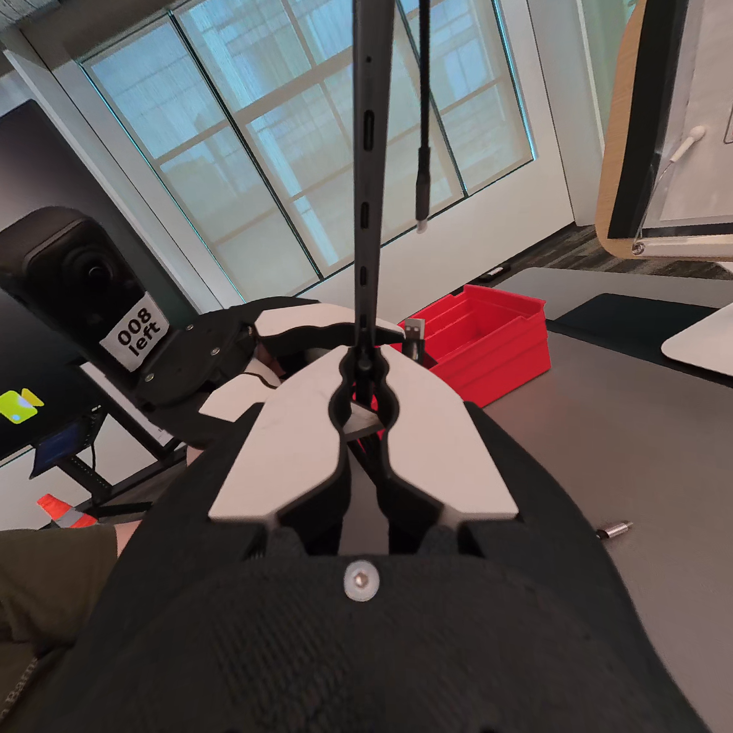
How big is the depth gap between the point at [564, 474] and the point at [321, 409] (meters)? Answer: 0.207m.
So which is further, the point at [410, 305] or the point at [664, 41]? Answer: The point at [410, 305].
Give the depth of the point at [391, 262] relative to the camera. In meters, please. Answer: 2.872m.
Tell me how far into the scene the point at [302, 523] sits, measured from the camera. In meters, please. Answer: 0.068m.
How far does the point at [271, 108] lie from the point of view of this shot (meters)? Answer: 2.406m.
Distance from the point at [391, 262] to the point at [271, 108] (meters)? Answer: 1.508m.
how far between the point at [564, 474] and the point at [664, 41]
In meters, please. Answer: 0.391m.
